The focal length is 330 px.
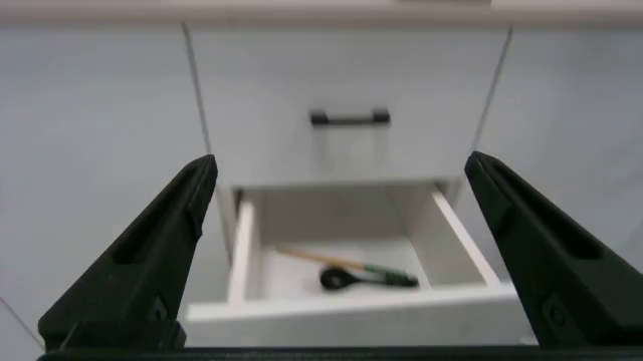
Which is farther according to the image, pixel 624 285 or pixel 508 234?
pixel 508 234

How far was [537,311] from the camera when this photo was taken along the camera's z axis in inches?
3.57

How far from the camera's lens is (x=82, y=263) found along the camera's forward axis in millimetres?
507

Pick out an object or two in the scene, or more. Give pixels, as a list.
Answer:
- black bar handle (350,118)

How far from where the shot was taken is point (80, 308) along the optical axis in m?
0.069

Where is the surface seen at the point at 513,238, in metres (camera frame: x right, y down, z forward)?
(0.060, 0.016, 0.102)

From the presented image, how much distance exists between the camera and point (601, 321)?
0.070 meters

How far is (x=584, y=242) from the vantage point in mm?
86

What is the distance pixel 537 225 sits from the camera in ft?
0.303

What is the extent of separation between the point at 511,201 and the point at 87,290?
4.63 inches

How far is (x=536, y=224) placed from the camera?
0.093 metres

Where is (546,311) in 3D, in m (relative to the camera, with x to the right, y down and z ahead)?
(0.061, 0.034, 0.088)

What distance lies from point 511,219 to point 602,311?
37 mm

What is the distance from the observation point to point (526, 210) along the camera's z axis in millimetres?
99
